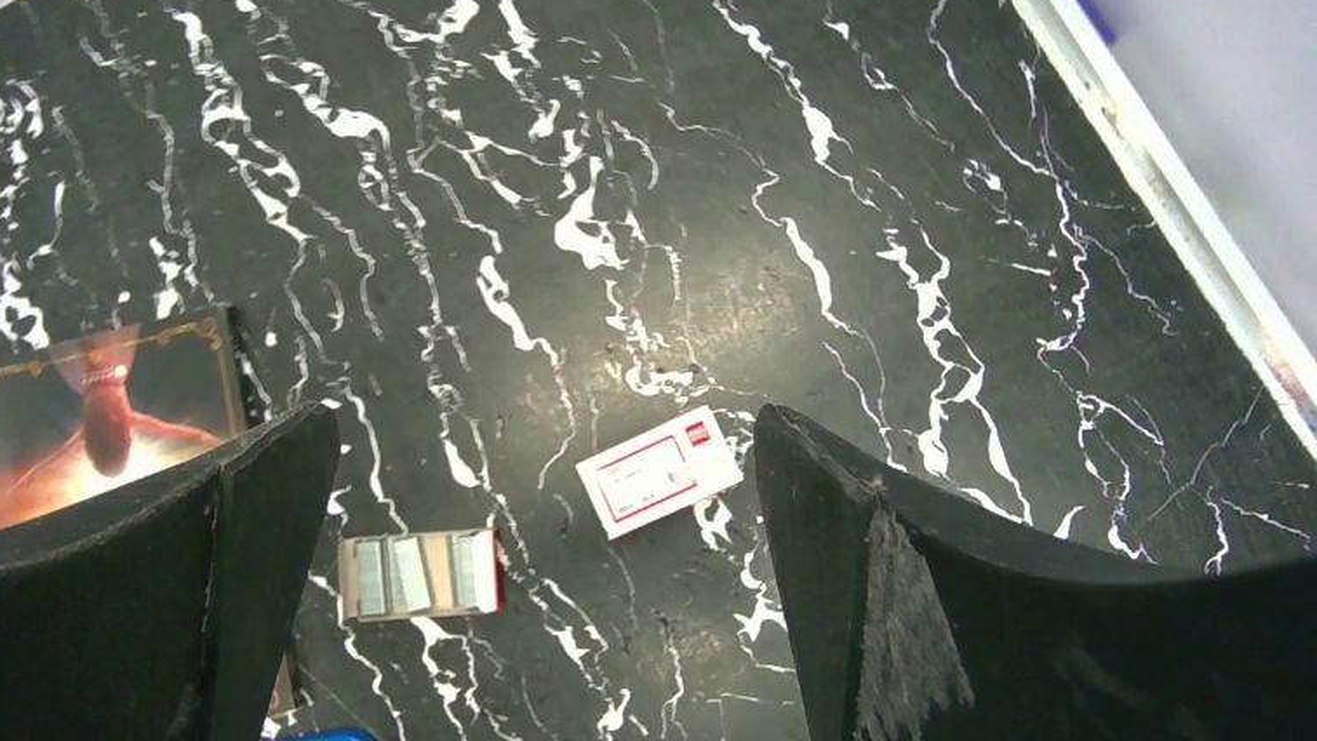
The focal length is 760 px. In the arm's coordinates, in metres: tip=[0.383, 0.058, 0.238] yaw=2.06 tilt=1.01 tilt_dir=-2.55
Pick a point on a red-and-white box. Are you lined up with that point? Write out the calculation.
Red-and-white box: at (668, 467)
Where the gripper would land, going straight down: (631, 424)
Error right in the picture ~ 0.018 m
Error up in the picture ~ -0.020 m
Picture right, in the arm's axes = (cos(yaw), sin(yaw)) = (cos(2.06), sin(2.06)) = (-0.470, 0.883)
Picture up, in the arm's axes = (-sin(yaw), cos(yaw)) = (-0.883, -0.470)
Move = error right * picture right + error up * picture up = 0.018 * (-0.470, 0.883) + (-0.020) * (-0.883, -0.470) = (0.009, 0.025) m
Goal = tip + move = (0.383, 0.058) + (0.009, 0.025) = (0.392, 0.083) m
Length of the move = sqrt(0.009**2 + 0.025**2) = 0.027 m
Lined up (within 0.02 m)? 0.027 >= 0.02, so no
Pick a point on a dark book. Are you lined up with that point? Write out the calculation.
Dark book: at (110, 406)
Where the gripper would land, going straight down: (631, 424)
Error right in the picture ~ -0.271 m
Error up in the picture ~ 0.011 m
Picture right, in the arm's axes = (cos(yaw), sin(yaw)) = (cos(2.06), sin(2.06)) = (-0.470, 0.883)
Picture up, in the arm's axes = (-sin(yaw), cos(yaw)) = (-0.883, -0.470)
Move = error right * picture right + error up * picture up = -0.271 * (-0.470, 0.883) + 0.011 * (-0.883, -0.470) = (0.118, -0.244) m
Goal = tip + move = (0.383, 0.058) + (0.118, -0.244) = (0.501, -0.186) m
Length of the move = sqrt(0.118**2 + (-0.244)**2) = 0.271 m
Lined up (within 0.02 m)? 0.271 >= 0.02, so no
